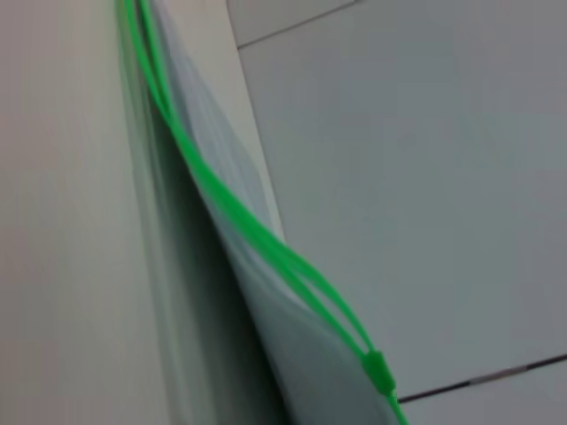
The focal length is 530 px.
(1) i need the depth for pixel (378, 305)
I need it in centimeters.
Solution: 43.0
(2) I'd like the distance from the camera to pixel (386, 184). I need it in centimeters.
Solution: 45.7
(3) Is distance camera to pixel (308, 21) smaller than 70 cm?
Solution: Yes
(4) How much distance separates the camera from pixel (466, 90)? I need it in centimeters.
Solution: 48.0
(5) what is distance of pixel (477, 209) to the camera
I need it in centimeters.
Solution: 44.2
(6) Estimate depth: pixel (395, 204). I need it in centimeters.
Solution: 44.9
